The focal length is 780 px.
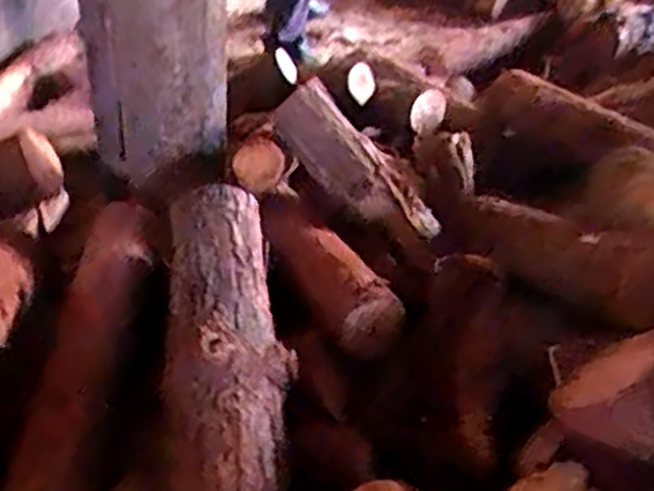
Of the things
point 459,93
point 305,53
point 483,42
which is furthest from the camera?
point 305,53

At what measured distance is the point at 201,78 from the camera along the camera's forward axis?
3.554 ft

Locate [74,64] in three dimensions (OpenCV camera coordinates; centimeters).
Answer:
(-67.1, -48.3, 204.4)

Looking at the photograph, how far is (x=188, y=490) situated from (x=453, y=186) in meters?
0.687

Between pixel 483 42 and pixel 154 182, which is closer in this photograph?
pixel 154 182

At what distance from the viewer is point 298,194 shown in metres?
1.261

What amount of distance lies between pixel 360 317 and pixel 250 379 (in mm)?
216

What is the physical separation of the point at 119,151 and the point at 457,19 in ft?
3.535

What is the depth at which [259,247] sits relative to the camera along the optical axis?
3.298 feet

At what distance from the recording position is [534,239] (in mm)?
1089

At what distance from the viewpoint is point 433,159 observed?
129.3cm

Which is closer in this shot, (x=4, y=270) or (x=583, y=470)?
(x=583, y=470)

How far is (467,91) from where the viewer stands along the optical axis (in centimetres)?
165.9

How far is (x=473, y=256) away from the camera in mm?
1141

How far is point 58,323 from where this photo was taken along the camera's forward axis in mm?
1134

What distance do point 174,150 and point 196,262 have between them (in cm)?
22.8

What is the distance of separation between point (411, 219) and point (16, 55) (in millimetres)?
1334

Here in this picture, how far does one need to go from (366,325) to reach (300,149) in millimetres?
343

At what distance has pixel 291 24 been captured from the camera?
7.386 ft

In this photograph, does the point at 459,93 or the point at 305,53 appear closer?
the point at 459,93

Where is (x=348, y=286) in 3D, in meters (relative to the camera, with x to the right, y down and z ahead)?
(0.028, 0.054, 1.033)

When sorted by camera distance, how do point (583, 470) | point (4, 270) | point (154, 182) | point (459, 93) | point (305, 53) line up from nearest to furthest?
1. point (583, 470)
2. point (4, 270)
3. point (154, 182)
4. point (459, 93)
5. point (305, 53)

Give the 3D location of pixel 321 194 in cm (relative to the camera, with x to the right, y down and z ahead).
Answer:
(-0.9, -8.0, 123.6)
